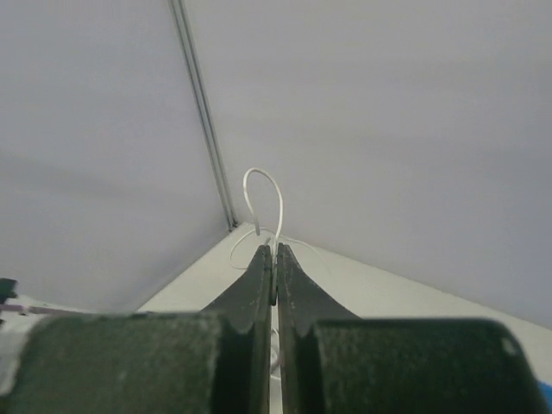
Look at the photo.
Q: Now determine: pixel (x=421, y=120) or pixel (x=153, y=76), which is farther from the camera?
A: Pixel (x=153, y=76)
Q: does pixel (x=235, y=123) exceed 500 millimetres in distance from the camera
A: Yes
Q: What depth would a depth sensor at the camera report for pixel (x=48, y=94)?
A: 711 millimetres
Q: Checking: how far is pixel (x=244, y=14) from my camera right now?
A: 797 millimetres
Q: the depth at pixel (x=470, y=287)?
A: 811 millimetres
